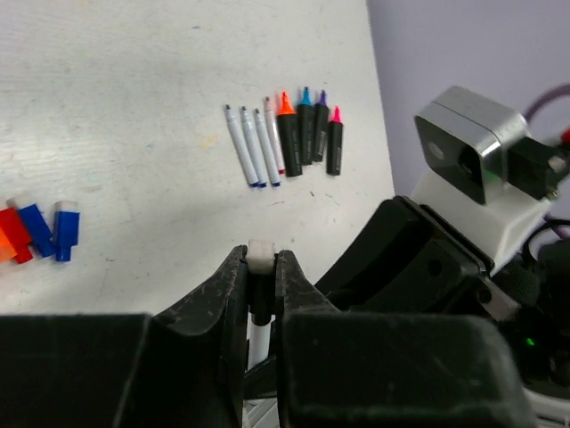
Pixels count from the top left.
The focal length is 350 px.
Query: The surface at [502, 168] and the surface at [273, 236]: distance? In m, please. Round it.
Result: 0.28 meters
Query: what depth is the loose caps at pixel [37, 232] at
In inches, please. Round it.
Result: 8 inches
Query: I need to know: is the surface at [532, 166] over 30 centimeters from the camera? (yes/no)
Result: no
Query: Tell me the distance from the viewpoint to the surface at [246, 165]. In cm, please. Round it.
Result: 37 centimeters
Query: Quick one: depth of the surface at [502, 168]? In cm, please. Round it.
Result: 14 centimeters
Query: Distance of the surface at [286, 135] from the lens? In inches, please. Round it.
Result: 16 inches
